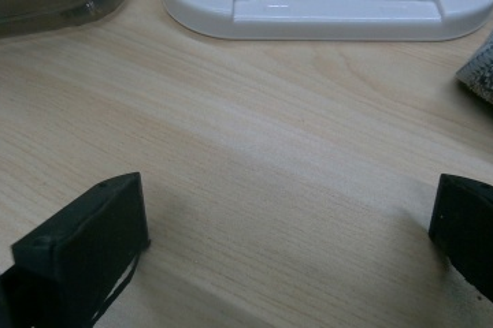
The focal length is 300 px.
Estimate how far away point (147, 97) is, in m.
0.124
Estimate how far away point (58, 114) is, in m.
0.121
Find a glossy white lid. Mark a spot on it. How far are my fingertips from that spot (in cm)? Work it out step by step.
Where the fingertips would meet: pixel (284, 186), depth: about 11.2 cm
Glossy white lid: pixel (278, 19), depth: about 13.2 cm
Ahead = object depth - fingertip depth = 13.2 - 11.2 = 2.0 cm
Right of the fingertips: about -0.1 cm
Down from the fingertips: about -7.3 cm
Straight-line distance = sqrt(ahead^2 + right^2 + down^2) = sqrt(2.0^2 + (-0.1)^2 + (-7.3)^2) = 7.6 cm
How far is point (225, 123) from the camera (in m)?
0.118
